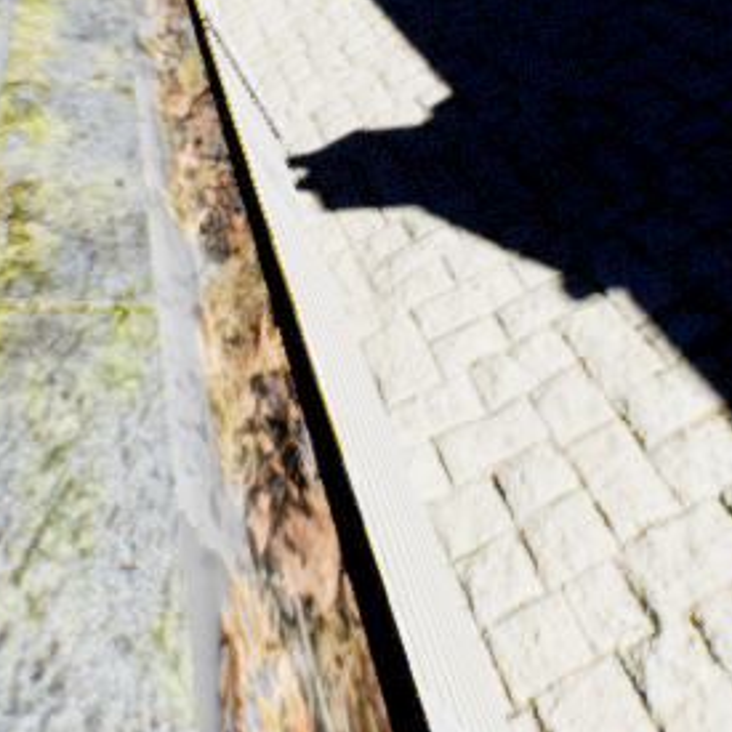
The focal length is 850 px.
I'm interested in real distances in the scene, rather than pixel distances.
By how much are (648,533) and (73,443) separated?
12.9ft

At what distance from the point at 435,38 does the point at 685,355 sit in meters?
5.09

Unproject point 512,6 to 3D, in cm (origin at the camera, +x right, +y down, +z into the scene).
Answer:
(156, -380, 839)

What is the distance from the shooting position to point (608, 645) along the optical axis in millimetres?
4340

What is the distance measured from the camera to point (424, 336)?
19.8ft

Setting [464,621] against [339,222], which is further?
[339,222]

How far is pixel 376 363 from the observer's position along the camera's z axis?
6084 millimetres

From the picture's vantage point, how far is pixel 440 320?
607cm

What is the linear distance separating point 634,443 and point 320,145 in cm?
466

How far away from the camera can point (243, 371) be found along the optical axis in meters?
1.53

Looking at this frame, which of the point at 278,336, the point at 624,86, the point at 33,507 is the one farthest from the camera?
the point at 624,86

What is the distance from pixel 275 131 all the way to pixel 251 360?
744 centimetres

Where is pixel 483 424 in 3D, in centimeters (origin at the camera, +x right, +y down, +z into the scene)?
(73, 31, 539)

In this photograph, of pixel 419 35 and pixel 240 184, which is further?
pixel 419 35

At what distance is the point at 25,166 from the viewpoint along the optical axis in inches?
63.4

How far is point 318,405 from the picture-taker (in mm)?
1300

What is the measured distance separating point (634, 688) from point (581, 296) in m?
2.39

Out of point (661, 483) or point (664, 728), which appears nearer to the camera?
point (664, 728)

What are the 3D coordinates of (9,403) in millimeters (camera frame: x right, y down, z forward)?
(-461, 37, 1155)

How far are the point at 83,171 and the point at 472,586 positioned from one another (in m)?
3.67

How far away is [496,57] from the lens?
7904 mm

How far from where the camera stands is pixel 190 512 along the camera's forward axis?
1.28 meters

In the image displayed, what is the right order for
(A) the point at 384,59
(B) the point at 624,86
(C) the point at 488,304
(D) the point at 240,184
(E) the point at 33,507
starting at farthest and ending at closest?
1. (A) the point at 384,59
2. (B) the point at 624,86
3. (C) the point at 488,304
4. (D) the point at 240,184
5. (E) the point at 33,507
